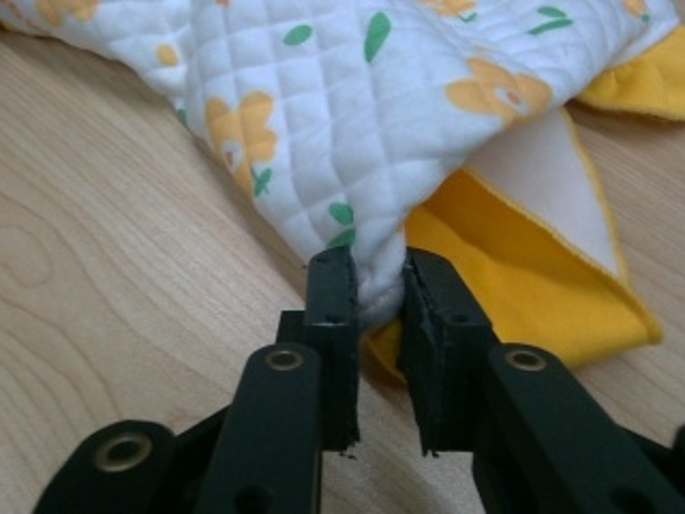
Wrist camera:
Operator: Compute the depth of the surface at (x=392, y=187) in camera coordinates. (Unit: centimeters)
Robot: 8.8cm
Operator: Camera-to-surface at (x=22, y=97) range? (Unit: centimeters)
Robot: 15.6cm
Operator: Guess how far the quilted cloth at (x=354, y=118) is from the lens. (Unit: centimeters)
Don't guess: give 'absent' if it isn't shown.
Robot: 9.4cm
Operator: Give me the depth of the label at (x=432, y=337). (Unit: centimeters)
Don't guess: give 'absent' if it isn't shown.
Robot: absent
